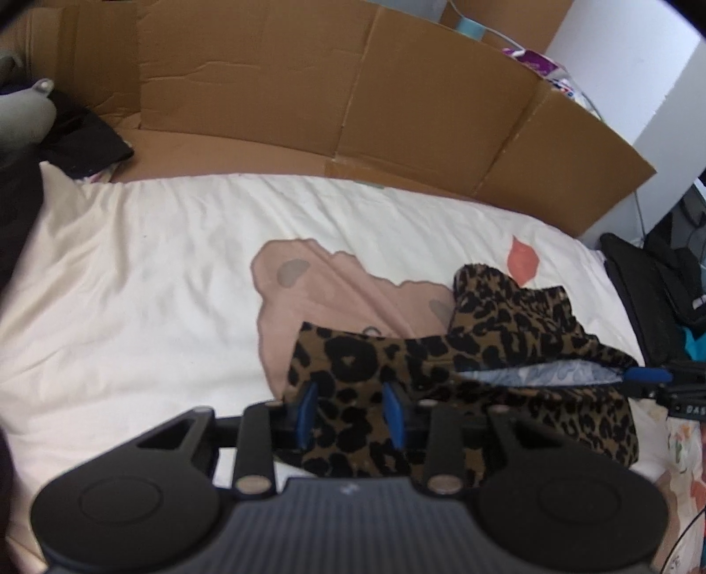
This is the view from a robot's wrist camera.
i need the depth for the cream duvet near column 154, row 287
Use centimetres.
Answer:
21.9
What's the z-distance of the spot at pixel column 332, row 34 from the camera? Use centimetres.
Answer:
26.0
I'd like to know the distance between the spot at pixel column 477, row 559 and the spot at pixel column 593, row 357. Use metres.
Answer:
0.323
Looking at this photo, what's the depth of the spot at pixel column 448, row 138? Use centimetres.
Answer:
39.0
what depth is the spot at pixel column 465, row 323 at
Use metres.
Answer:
0.242
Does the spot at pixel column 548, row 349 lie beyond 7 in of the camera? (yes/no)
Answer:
Yes
